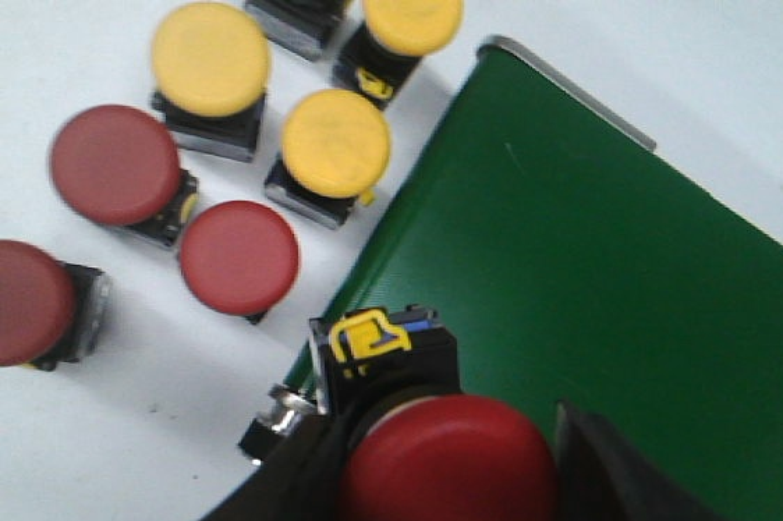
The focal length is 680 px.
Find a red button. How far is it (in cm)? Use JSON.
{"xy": [113, 153], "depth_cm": 21.6}
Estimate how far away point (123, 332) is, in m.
0.283
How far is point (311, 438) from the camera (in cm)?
11.0
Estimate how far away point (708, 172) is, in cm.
36.6
